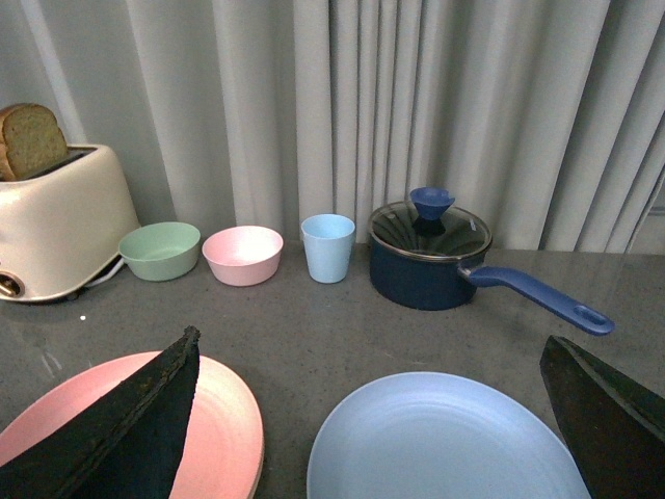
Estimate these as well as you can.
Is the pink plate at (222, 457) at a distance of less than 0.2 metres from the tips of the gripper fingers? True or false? False
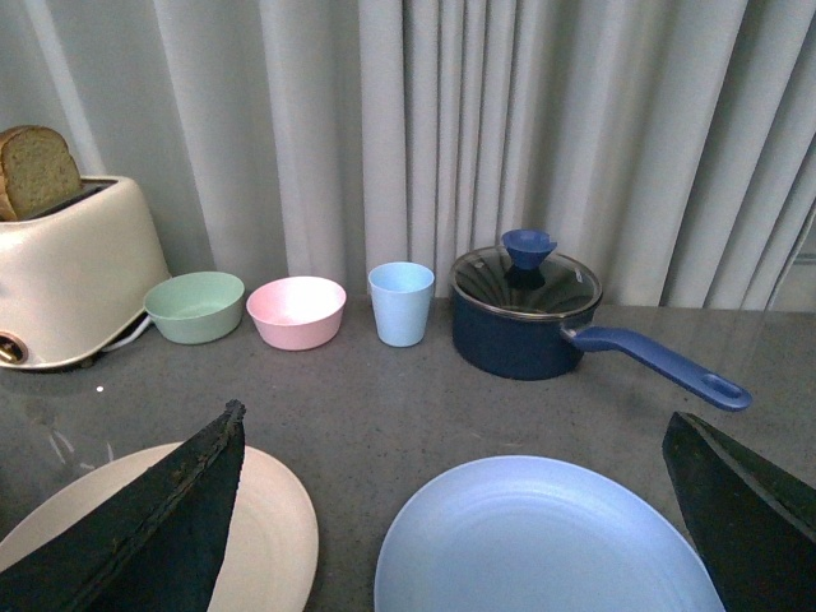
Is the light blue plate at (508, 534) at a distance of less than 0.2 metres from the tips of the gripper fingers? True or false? False
